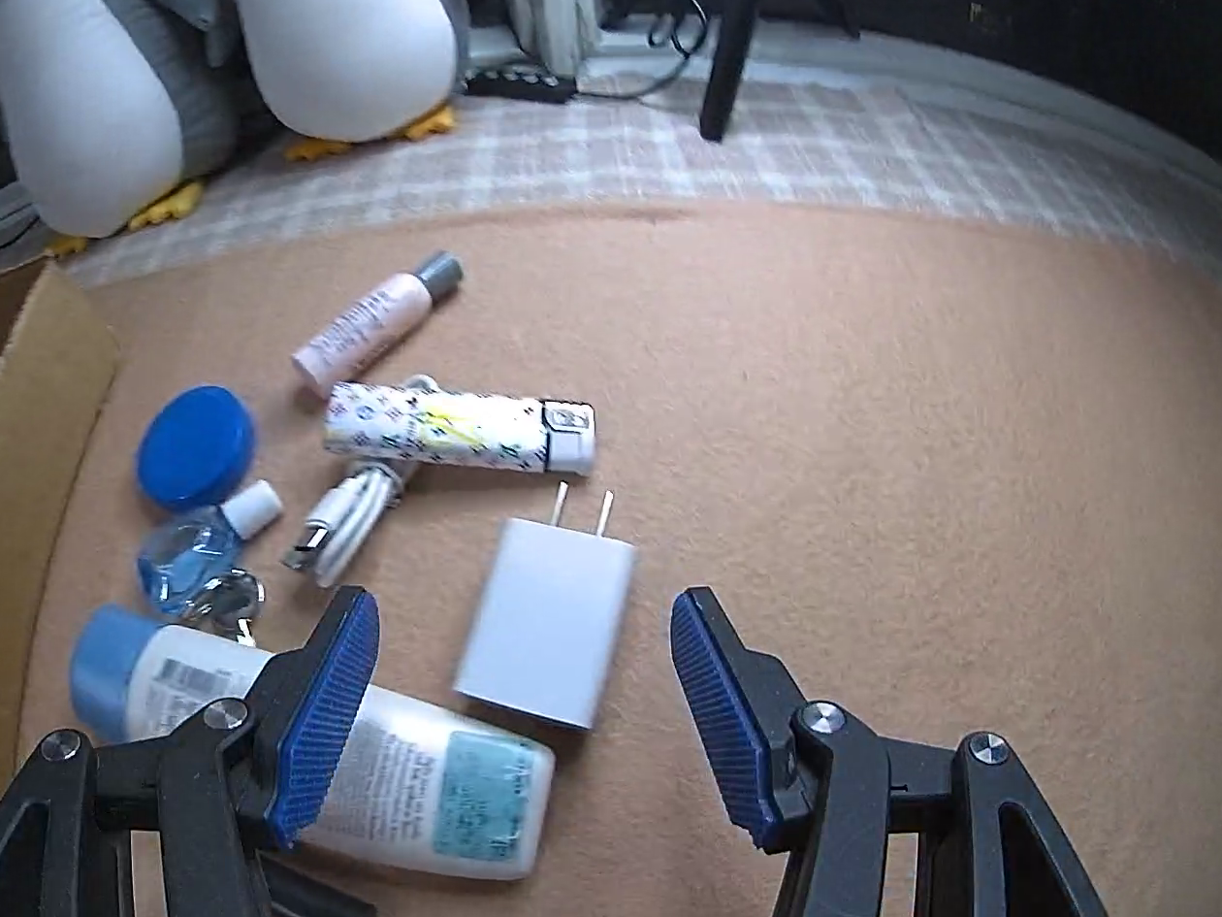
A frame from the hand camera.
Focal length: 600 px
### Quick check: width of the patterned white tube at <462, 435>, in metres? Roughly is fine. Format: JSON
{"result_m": 0.02}

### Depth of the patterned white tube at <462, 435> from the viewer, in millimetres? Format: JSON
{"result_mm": 174}

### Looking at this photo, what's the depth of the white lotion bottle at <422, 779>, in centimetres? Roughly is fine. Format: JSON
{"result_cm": 12}

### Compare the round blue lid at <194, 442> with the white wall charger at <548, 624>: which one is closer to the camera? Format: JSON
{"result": "white wall charger"}

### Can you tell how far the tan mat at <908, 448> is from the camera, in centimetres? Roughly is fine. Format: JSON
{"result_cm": 17}

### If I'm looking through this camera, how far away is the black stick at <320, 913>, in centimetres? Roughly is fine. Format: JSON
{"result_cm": 11}

